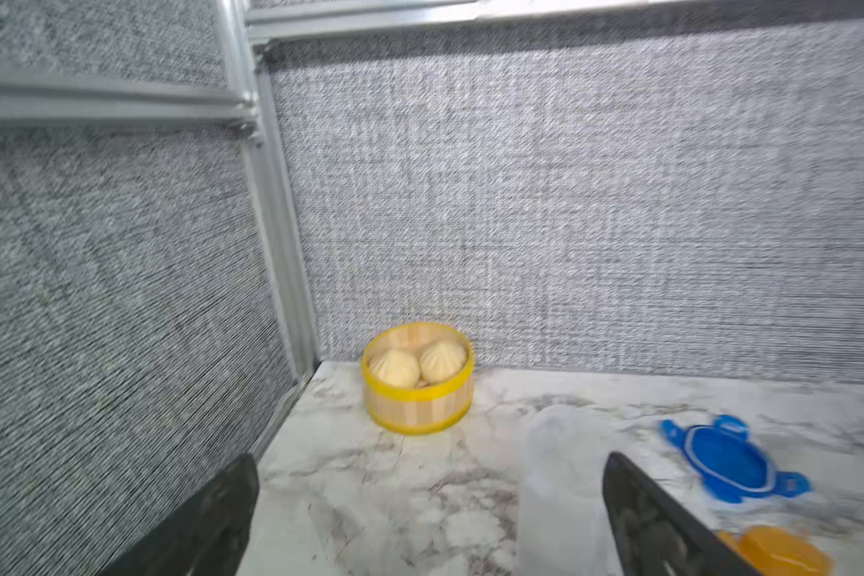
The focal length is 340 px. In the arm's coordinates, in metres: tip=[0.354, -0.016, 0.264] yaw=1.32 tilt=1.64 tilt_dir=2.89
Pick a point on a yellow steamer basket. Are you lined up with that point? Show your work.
Yellow steamer basket: pixel (423, 410)
Going straight down, the gripper lands: below the picture
Error right in the picture ~ -0.007 m
Error up in the picture ~ 0.256 m
Picture right, in the arm's axes = (cos(yaw), sin(yaw)) = (cos(1.32), sin(1.32)) = (0.248, 0.969)
Picture up, in the arm's axes = (-sin(yaw), cos(yaw)) = (-0.969, 0.248)
Move = error right * picture right + error up * picture up = -0.007 * (0.248, 0.969) + 0.256 * (-0.969, 0.248) = (-0.250, 0.057) m
New position = tip + move = (0.354, -0.016) + (-0.250, 0.057) = (0.104, 0.041) m
Length of the move = sqrt((-0.250)**2 + 0.057**2) = 0.256 m
Lined up (within 0.02 m)? 0.256 >= 0.02, so no
